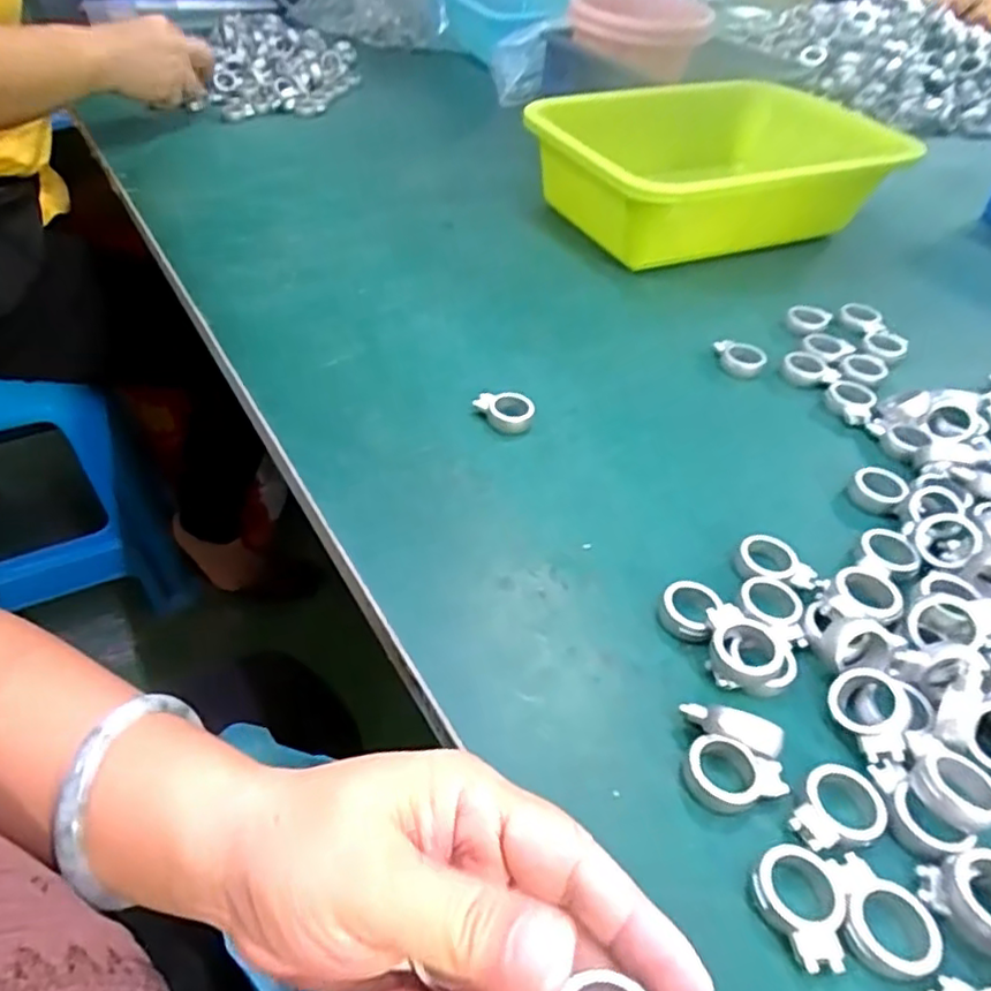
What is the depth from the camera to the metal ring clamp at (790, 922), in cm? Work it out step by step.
Opposite edges: (759, 859), (845, 969)
Actual size across the line of sight ≈ 4.5 cm
Apparent size = √((845 − 759)² + (969 − 859)²) = 140 px
Focal length ≈ 720 px
Distance from the camera = focal length × actual size / apparent size = 720 × 4.5 / 140 = 23.1 cm
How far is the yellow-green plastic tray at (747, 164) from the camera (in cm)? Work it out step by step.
Opposite edges: (541, 190), (924, 149)
Actual size across the line of sight ≈ 32.2 cm
Apparent size = √((924 − 541)² + (190 − 149)²) = 385 px
Distance from the camera = focal length × actual size / apparent size = 720 × 32.2 / 385 = 60.2 cm
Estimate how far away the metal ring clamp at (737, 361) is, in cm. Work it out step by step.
Opposite edges: (713, 352), (768, 362)
Actual size across the line of sight ≈ 3.6 cm
Apparent size = √((768 − 713)² + (362 − 352)²) = 56 px
Distance from the camera = focal length × actual size / apparent size = 720 × 3.6 / 56 = 46.3 cm
